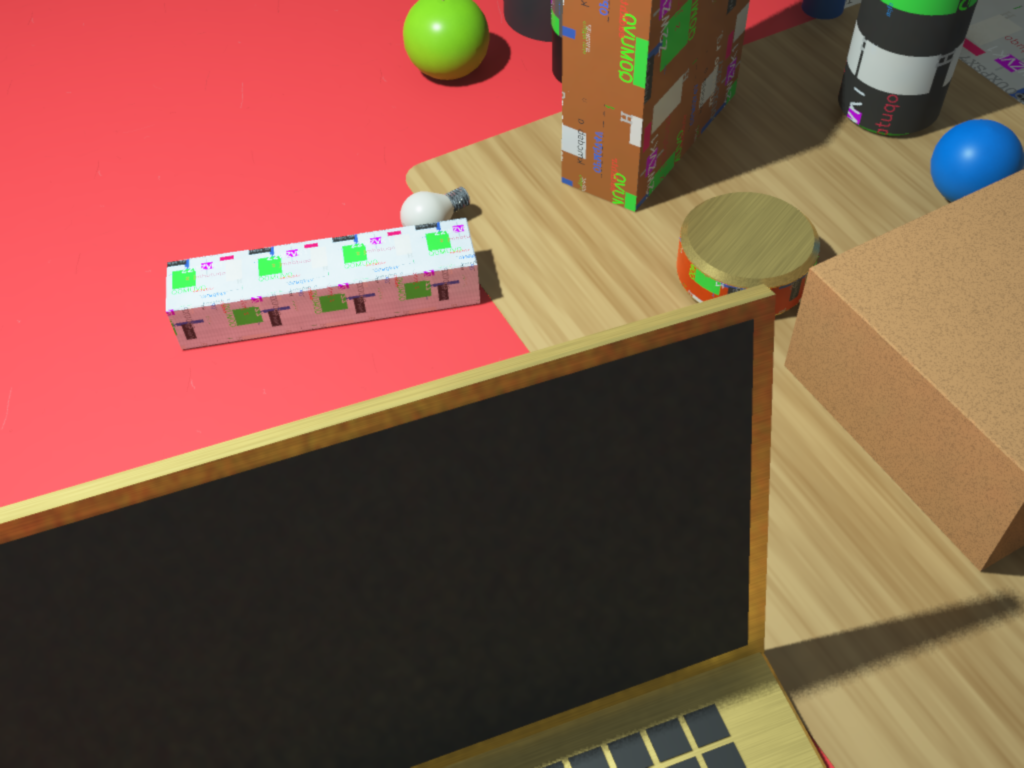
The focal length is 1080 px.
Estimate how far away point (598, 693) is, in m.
0.493
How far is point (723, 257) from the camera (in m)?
0.652
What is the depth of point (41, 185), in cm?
76.8
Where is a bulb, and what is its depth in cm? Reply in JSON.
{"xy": [432, 207], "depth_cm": 69.7}
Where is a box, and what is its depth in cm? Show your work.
Position in the image: (321, 283)
Opposite edges: (166, 306), (475, 260)
Size in the image = √((475 - 166)² + (306 - 260)²) = 312 px
True size ≈ 18.5 cm
Depth = focal length · true size / size in the image = 1080 · 18.5 / 312 = 64.0 cm
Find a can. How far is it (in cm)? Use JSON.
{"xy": [746, 248], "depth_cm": 65.6}
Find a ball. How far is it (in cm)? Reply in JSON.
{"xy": [974, 157], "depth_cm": 68.3}
